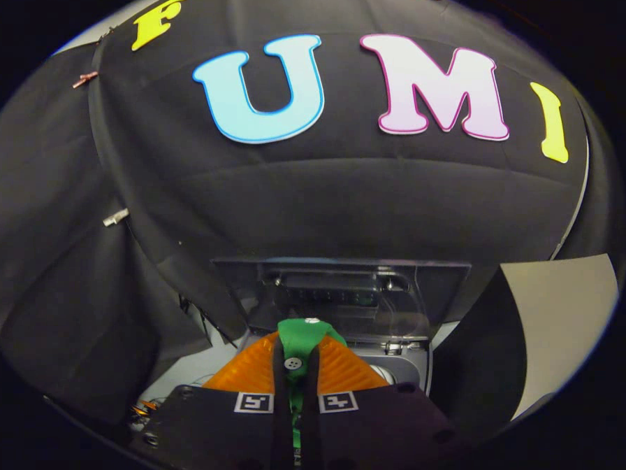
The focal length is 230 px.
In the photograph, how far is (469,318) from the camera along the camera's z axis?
298 millimetres

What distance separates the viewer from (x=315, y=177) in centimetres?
54.7

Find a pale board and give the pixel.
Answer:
(565, 322)

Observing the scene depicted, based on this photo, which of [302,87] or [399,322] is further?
[302,87]

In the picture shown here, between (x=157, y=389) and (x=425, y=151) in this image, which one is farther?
(x=157, y=389)

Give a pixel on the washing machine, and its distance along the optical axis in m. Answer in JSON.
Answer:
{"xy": [404, 364], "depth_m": 0.306}

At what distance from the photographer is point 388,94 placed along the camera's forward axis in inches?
15.32

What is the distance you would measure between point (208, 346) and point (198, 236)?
3.047 ft

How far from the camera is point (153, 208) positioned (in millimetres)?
705

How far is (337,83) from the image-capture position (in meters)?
0.394

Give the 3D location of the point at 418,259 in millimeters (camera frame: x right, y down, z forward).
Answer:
(319, 81, 640)

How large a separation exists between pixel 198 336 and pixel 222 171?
113.1 cm

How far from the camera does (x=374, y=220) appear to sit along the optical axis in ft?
1.936

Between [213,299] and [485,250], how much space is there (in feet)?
3.839

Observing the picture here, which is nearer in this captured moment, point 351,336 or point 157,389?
point 351,336

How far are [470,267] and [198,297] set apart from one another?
110.7 centimetres

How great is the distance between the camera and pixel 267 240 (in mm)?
697

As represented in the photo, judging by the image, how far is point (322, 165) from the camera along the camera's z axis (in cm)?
52.4

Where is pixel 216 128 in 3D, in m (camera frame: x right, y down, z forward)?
(-0.244, -0.319, 0.494)

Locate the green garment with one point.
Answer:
(303, 339)
